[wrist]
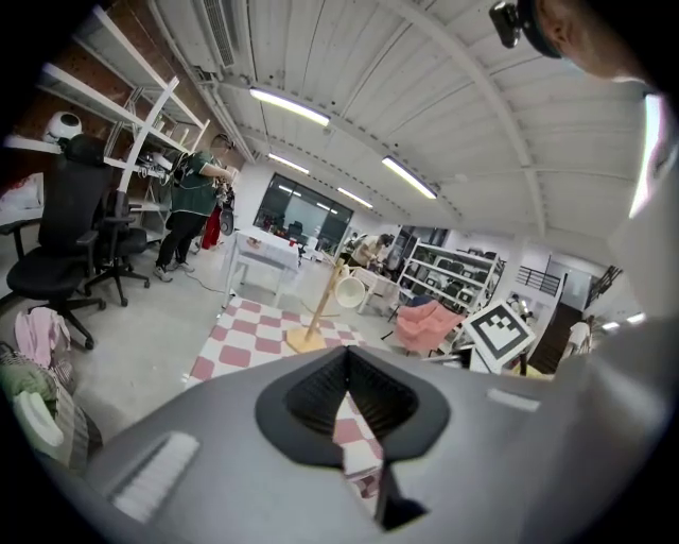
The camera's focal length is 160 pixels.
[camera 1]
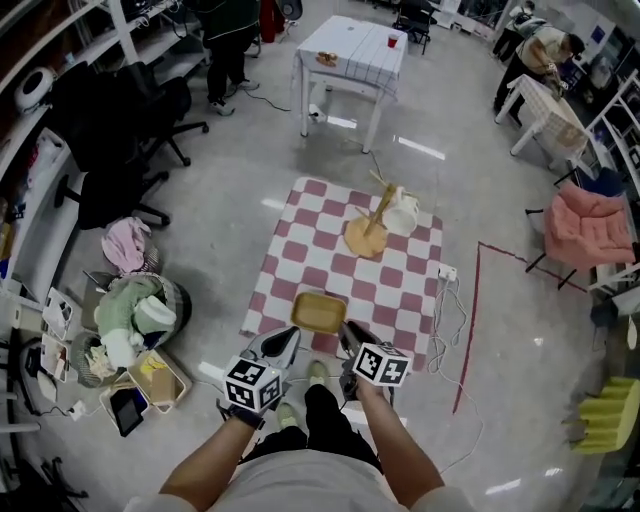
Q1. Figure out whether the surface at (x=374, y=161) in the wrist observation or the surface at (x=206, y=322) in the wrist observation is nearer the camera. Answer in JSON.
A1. {"estimate": "surface at (x=206, y=322) in the wrist observation"}

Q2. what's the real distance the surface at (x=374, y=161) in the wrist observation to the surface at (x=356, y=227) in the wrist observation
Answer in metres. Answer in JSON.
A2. {"estimate_m": 2.27}

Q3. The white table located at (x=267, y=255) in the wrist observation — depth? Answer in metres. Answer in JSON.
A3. {"estimate_m": 1.34}

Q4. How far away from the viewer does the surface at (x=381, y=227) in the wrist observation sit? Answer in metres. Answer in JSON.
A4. {"estimate_m": 5.04}

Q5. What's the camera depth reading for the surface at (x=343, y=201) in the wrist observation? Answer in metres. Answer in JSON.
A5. {"estimate_m": 4.72}

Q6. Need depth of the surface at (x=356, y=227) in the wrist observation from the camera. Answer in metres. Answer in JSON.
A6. {"estimate_m": 4.95}

